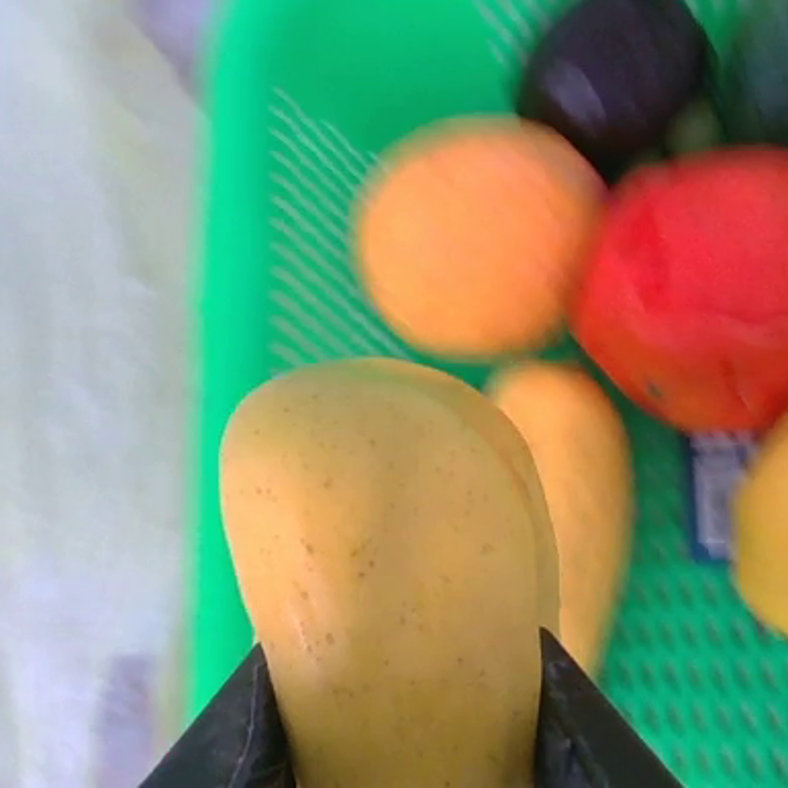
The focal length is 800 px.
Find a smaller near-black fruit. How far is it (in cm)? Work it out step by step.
Location: (611, 64)
Opposite edges: (558, 20), (674, 117)
Span in pixels = √((674 − 558)² + (117 − 20)²) = 151 px
Physical span ≈ 4.6 cm
Depth = focal length × physical span / span in pixels = 800 × 4.6 / 151 = 24.4 cm
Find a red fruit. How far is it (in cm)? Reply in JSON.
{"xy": [725, 288], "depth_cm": 18.8}
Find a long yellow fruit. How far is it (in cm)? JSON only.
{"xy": [382, 521], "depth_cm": 7.9}
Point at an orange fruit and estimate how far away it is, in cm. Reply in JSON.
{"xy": [476, 237], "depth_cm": 21.7}
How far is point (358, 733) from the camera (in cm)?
7.6
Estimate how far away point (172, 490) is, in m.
0.320
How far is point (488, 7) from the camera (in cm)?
26.2
